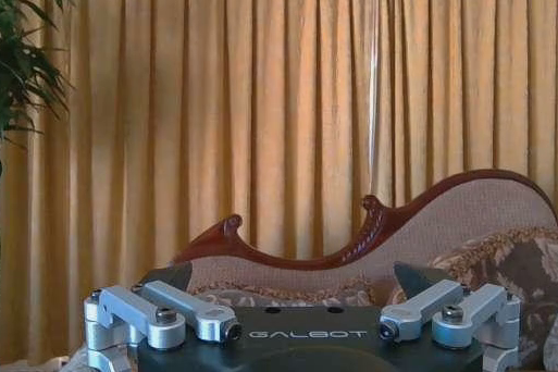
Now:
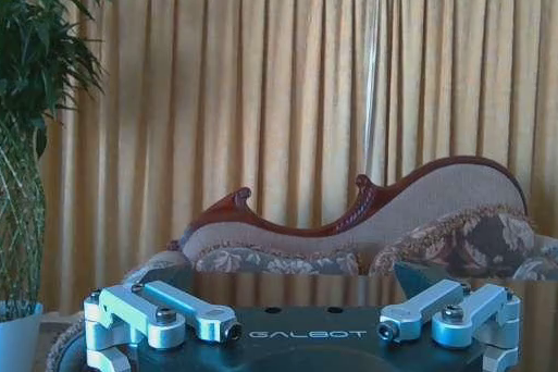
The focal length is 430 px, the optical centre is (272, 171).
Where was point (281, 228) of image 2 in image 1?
[278, 261]
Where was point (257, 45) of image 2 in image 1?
[245, 51]
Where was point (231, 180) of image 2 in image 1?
[220, 203]
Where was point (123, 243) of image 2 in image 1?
[100, 279]
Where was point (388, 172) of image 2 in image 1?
[397, 190]
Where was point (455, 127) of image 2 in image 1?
[468, 136]
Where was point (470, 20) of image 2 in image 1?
[479, 17]
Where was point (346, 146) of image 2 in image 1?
[348, 161]
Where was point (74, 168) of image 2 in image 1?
[42, 195]
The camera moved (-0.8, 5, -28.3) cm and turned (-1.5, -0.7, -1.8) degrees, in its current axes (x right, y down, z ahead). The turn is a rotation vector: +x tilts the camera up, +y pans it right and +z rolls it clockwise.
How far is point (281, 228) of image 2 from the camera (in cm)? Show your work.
Same point in image 1: (278, 261)
Lens distortion: small
Without the rotation = (278, 261) rotated by (1.5, 0.7, 1.8) degrees = (281, 250)
Disparity in y = 250 - 228 = 22 px
Pixels from centre = 250 - 171 = 79 px
Depth = (focal length * move down - pixels from centre * move ahead) / disparity = (430 * 5 - 79 * (-28.3)) / 22 = (2150 - (-2235.7)) / 22 = 4385.7 / 22 = 199.3 cm
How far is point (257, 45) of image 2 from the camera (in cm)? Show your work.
Same point in image 1: (245, 51)
Lens distortion: small
Without the rotation = (245, 51) rotated by (1.5, 0.7, 1.8) degrees = (254, 38)
Disparity in y = 38 - 45 = -7 px, too small to triangulate
Depth ≈ 252.5 cm
